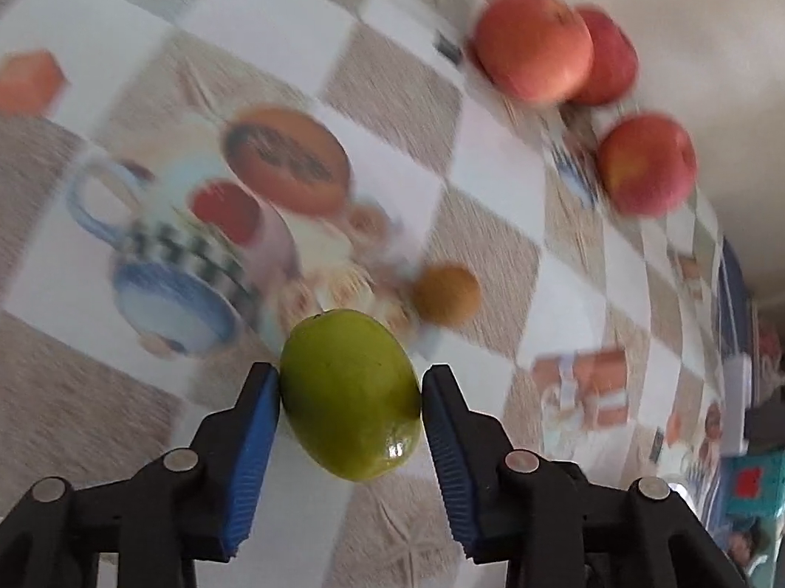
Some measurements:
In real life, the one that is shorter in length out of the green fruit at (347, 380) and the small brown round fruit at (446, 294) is the small brown round fruit.
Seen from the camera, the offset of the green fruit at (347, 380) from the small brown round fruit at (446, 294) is 0.036 m to the left, 0.016 m down and 0.053 m back.
